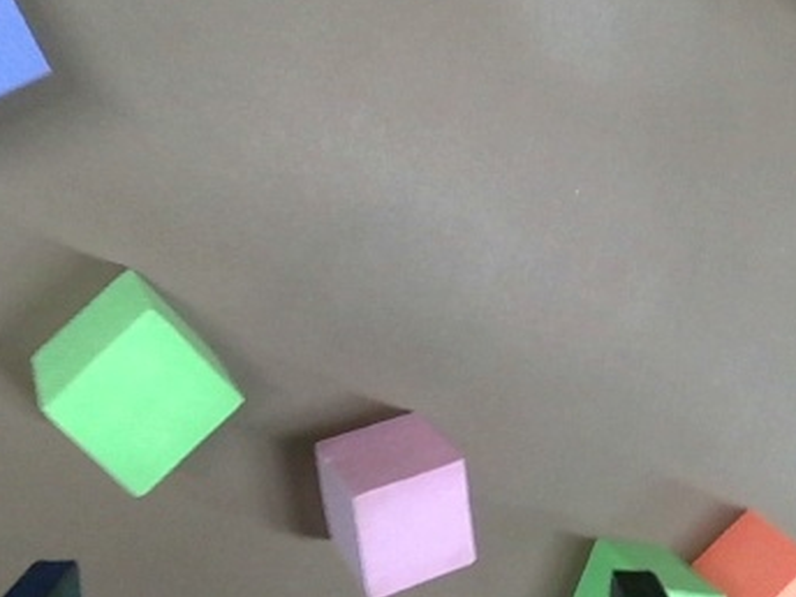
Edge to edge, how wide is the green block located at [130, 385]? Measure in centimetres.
7.7 cm.
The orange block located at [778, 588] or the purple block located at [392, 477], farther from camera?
The orange block.
